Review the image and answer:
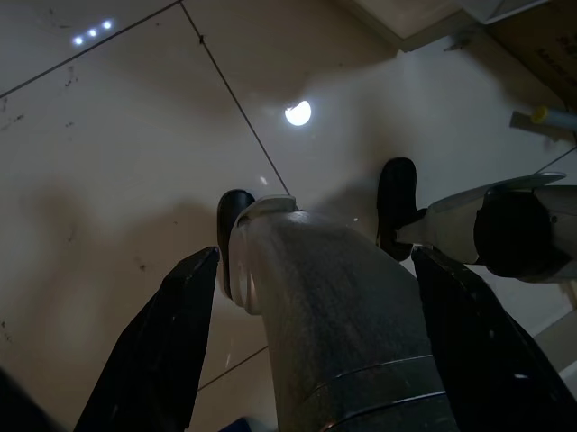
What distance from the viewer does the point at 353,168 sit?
2.031 feet

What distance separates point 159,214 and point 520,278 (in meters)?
0.49

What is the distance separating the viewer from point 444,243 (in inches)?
17.18

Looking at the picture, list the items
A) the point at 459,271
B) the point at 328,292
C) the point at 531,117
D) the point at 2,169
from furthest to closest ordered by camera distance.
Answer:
the point at 531,117
the point at 2,169
the point at 328,292
the point at 459,271

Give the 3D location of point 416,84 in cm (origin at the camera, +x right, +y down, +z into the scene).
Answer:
(21.7, -22.6, 61.0)

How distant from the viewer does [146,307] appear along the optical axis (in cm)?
8.1

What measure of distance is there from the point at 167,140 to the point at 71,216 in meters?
0.19

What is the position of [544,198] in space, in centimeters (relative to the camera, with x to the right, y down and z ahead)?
(21.3, -1.5, 29.7)

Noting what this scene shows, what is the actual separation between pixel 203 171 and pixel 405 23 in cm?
36.2

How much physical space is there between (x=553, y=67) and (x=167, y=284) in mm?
746

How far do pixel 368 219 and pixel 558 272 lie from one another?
35.7 centimetres

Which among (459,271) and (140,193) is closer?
(459,271)

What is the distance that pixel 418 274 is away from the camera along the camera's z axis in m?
0.11

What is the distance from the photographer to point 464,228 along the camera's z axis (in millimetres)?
390

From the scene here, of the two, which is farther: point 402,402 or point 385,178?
point 385,178

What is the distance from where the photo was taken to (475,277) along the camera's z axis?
0.282 ft

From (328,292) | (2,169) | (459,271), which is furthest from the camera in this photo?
(2,169)

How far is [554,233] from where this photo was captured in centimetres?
28.7

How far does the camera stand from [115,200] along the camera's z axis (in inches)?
22.12

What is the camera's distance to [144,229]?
1.885 ft

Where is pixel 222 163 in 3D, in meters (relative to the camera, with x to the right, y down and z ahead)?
(-0.107, -0.086, 0.582)

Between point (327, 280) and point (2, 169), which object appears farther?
point (2, 169)

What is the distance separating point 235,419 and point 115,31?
667 mm
